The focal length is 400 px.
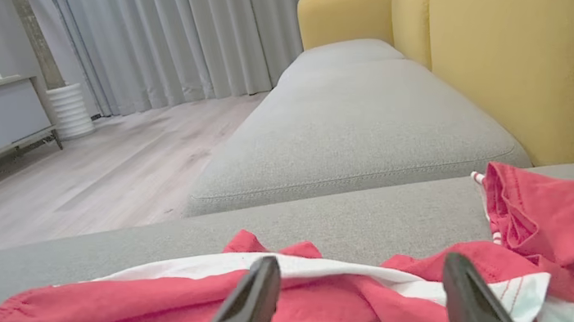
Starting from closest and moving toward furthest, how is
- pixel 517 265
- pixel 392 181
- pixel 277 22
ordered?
pixel 517 265
pixel 392 181
pixel 277 22

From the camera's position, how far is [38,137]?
9.336ft

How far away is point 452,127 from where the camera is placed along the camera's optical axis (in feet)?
2.10

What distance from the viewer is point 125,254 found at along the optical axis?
1.286ft

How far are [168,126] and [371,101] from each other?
246.5 cm

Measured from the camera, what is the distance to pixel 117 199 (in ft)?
5.82

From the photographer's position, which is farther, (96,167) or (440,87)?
(96,167)

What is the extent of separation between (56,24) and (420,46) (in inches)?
126.94

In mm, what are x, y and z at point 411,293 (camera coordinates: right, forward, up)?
(62, 190, -66)

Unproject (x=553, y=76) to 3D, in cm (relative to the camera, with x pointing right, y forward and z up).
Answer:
(37.2, 54.2, 12.3)

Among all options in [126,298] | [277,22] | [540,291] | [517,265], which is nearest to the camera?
[540,291]

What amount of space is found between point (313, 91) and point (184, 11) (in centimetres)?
296.1

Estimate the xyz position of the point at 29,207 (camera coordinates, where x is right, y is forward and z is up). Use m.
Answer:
(-1.113, 1.934, -0.213)

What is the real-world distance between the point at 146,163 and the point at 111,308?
2.13 m

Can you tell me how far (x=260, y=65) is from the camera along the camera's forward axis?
3739 millimetres

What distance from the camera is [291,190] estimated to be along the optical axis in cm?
61.1

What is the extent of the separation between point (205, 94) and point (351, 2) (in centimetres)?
171.2

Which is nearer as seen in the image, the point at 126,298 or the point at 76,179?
the point at 126,298

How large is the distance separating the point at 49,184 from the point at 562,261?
2.45m

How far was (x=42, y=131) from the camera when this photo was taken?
9.509ft

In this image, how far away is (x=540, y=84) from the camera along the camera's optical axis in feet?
1.89

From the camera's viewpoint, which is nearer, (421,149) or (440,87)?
(421,149)

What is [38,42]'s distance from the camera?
10.705 ft
